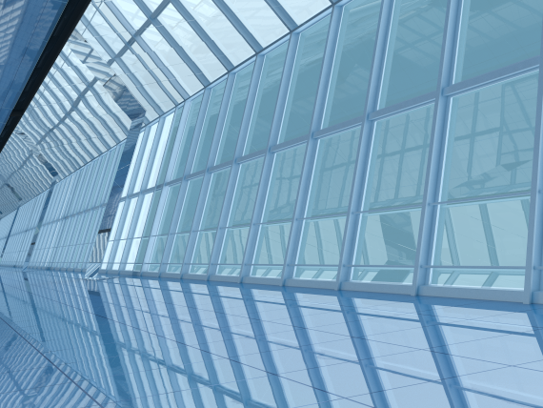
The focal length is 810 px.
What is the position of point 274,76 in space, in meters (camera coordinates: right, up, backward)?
(0.10, 5.55, -36.68)

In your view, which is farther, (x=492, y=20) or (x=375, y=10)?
(x=492, y=20)

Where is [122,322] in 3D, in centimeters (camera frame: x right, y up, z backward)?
(-160, -119, -972)

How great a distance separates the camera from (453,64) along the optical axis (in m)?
9.79

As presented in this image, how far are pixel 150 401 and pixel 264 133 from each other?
30127mm

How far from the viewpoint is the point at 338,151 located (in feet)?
116

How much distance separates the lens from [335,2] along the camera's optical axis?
44.7 ft

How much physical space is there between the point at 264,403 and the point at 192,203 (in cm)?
3142

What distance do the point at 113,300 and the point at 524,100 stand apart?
3528 cm

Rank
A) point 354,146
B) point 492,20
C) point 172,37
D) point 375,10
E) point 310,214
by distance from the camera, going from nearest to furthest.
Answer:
point 172,37 < point 310,214 < point 354,146 < point 375,10 < point 492,20

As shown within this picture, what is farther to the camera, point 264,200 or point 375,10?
point 375,10

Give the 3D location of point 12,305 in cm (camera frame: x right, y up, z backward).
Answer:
(-425, -153, -1489)

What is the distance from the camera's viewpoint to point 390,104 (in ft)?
126

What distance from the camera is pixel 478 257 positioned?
40.4 meters

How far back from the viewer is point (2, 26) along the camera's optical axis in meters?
10.9

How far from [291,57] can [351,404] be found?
1196cm

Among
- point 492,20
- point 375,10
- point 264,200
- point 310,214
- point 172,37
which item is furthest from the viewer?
point 492,20

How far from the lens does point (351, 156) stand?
35.6 m

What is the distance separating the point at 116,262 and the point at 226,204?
6.65 m

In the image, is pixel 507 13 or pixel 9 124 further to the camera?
pixel 507 13

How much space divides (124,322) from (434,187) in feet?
12.2

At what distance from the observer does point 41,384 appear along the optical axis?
5888 millimetres

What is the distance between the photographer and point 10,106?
1668cm
